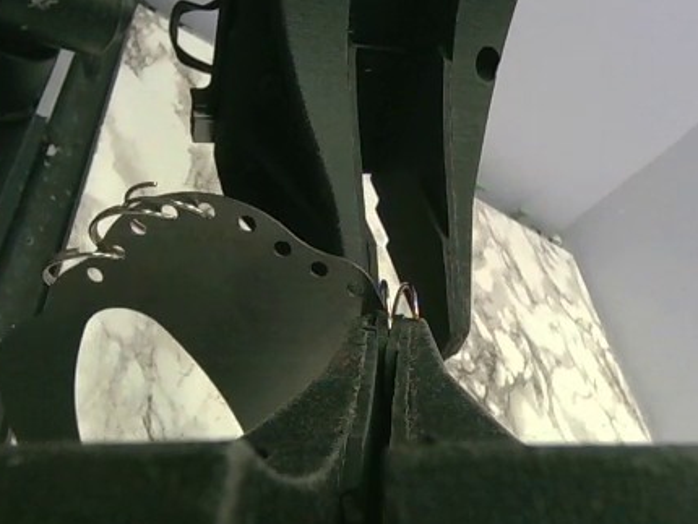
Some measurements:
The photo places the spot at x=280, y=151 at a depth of 17.9 cm.
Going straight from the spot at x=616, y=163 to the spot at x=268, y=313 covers 89.7 cm.
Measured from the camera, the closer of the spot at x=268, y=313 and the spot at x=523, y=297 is the spot at x=268, y=313.
